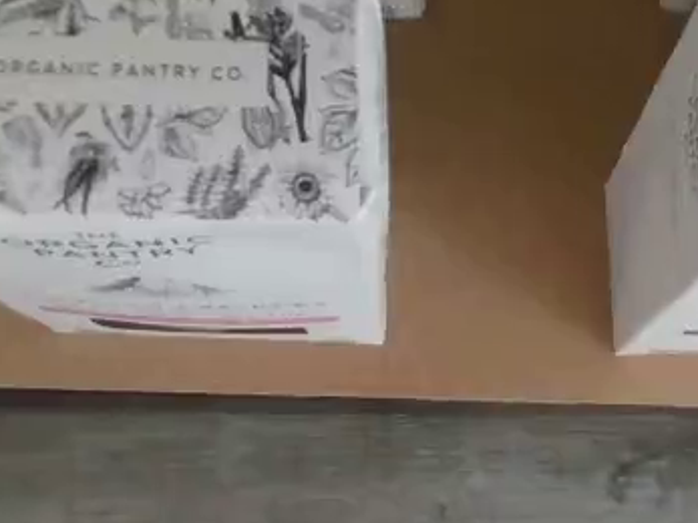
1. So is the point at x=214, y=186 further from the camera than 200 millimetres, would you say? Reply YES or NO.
YES
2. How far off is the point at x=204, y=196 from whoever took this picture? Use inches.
11 inches
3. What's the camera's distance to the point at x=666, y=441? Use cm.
50 centimetres
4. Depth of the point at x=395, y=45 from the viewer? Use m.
0.47 metres
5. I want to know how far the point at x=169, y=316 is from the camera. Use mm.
388 millimetres
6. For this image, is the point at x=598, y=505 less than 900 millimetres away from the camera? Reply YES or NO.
YES
